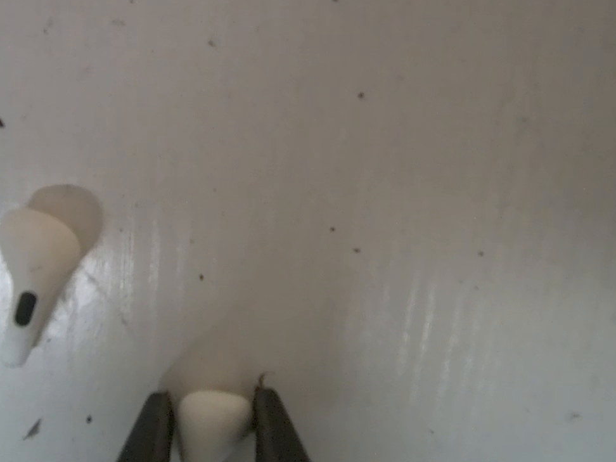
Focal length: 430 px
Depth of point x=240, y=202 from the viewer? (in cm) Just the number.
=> 8.9
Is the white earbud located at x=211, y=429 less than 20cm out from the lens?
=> Yep
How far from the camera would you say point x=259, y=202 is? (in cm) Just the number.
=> 9.0
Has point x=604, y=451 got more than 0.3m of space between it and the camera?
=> Nope
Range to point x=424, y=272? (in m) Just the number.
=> 0.102
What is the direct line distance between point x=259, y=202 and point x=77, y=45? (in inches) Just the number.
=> 1.8
